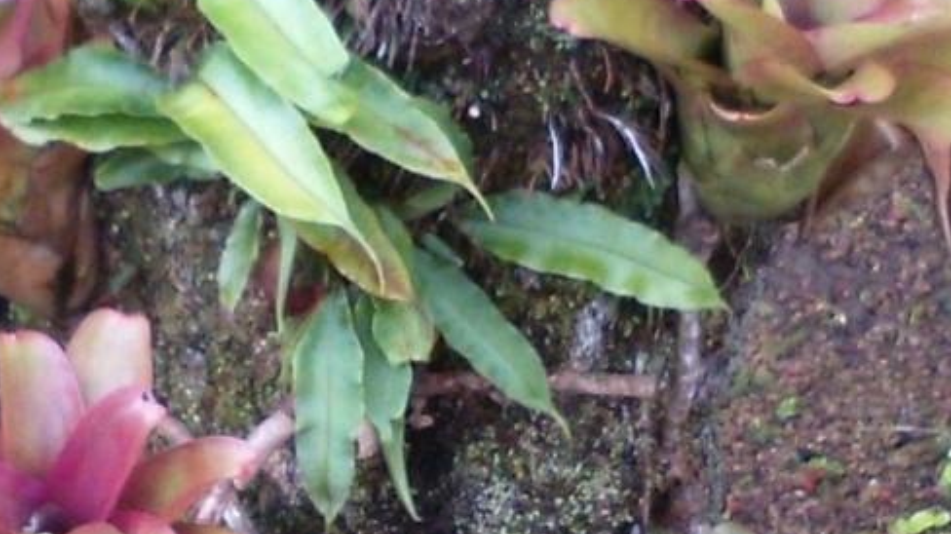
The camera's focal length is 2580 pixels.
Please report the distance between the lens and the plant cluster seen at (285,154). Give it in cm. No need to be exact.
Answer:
About 177 centimetres
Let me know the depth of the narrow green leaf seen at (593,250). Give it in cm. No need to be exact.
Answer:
About 188 centimetres
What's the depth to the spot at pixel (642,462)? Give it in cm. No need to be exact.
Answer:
About 207 centimetres
